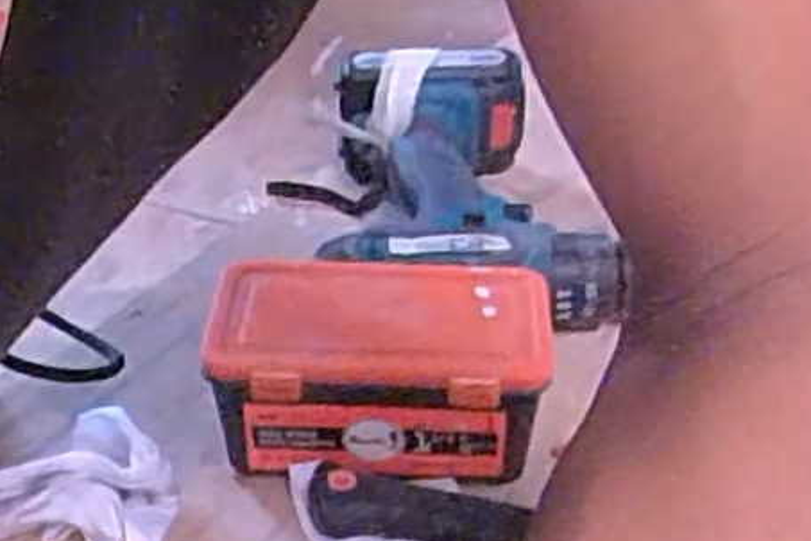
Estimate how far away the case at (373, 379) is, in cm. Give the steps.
Endpoints: (201, 362), (553, 375)
Physical size ≈ 15.7 cm
Size in pixels = √((553 − 201)² + (375 − 362)²) = 352 px
Focal length ≈ 1160 px
Depth = focal length × physical size / size in pixels = 1160 × 15.7 / 352 = 51.7 cm
